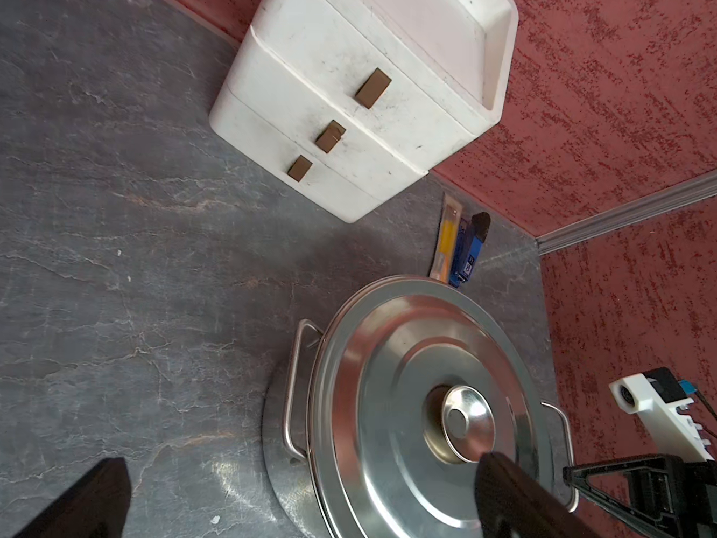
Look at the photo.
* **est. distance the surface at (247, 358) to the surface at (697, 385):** 80.3 centimeters.
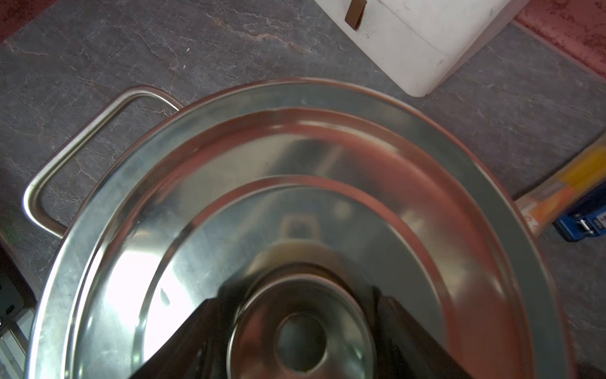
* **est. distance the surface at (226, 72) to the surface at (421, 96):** 28.5 centimeters.
